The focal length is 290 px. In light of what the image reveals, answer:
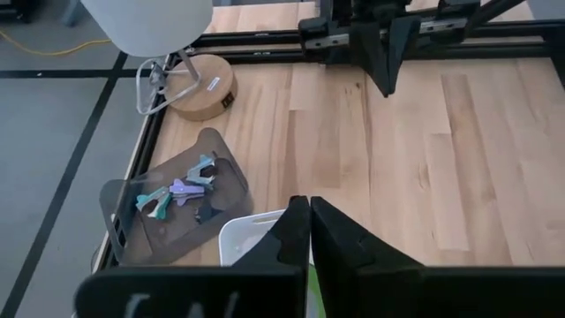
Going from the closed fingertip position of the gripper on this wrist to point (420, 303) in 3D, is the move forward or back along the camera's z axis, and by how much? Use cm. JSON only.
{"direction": "back", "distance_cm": 7.4}

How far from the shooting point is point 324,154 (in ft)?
1.597

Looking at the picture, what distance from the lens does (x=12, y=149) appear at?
1655mm

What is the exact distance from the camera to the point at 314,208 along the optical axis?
9.3 centimetres

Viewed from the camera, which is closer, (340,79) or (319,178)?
(319,178)

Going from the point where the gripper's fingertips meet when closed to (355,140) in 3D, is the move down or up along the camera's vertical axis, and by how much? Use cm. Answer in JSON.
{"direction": "up", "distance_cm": 5.5}

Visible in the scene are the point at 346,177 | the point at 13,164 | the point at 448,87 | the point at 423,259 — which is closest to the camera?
the point at 423,259

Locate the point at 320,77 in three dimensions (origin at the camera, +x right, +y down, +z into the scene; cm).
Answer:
(7.1, -16.5, 56.0)

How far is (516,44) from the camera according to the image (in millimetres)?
519

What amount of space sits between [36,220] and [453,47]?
1896 millimetres

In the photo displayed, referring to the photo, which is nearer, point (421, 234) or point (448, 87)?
point (421, 234)

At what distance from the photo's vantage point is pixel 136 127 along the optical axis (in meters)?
1.626

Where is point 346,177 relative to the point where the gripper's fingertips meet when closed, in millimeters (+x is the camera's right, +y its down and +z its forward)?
(90, 7, 354)

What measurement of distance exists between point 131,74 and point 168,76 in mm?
1514

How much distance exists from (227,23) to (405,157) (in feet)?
1.610

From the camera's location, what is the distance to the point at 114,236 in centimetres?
38.9

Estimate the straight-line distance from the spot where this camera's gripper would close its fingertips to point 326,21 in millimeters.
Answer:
263

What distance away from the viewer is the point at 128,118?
1.662 m

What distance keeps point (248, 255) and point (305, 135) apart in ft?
1.477

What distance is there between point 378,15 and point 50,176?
6.144ft

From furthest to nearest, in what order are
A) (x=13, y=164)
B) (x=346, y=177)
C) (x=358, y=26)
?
(x=13, y=164)
(x=346, y=177)
(x=358, y=26)

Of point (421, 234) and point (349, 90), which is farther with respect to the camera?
point (349, 90)

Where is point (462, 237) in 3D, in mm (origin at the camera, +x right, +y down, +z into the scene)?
(253, 107, 404)

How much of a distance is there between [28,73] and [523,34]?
2627mm

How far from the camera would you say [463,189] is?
1.421 ft

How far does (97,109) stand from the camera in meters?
1.718

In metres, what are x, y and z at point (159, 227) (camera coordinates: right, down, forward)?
(-0.202, 0.106, 0.459)
